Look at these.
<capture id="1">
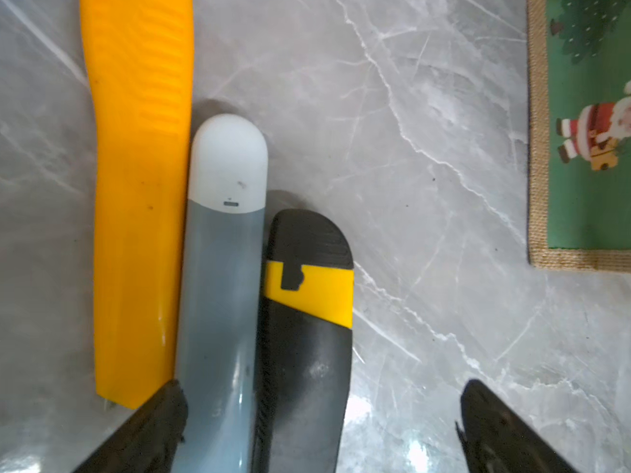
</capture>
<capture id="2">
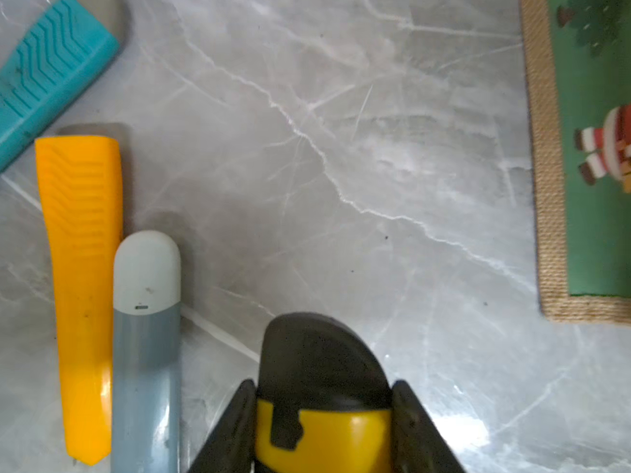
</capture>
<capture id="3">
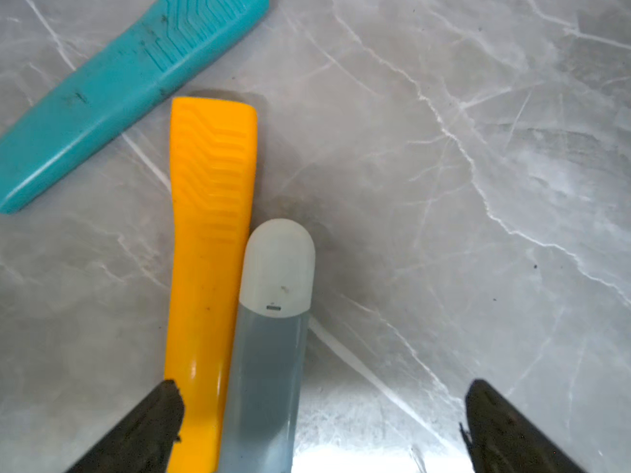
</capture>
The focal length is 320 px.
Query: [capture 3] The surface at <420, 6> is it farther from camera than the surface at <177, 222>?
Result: Yes
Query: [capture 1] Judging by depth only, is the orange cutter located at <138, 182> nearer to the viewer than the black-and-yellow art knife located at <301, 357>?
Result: Yes
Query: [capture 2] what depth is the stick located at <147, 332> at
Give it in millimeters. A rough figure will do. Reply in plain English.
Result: From where the picture was taken, the stick located at <147, 332> is about 147 mm away.
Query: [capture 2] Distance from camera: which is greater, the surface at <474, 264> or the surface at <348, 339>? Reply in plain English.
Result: Of the surface at <474, 264> and the surface at <348, 339>, the more distant from the viewpoint is the surface at <474, 264>.
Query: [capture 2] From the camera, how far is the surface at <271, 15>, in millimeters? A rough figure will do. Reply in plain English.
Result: The surface at <271, 15> is at a depth of 175 mm.
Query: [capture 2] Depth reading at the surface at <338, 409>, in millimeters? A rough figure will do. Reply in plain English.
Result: In camera coordinates, the surface at <338, 409> has a depth of 80 mm.
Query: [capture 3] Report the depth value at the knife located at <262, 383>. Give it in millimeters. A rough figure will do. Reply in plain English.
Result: In camera coordinates, the knife located at <262, 383> has a depth of 123 mm.
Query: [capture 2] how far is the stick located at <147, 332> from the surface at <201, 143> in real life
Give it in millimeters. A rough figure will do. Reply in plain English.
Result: The distance separating the surface at <201, 143> and the stick located at <147, 332> is roughly 89 mm.
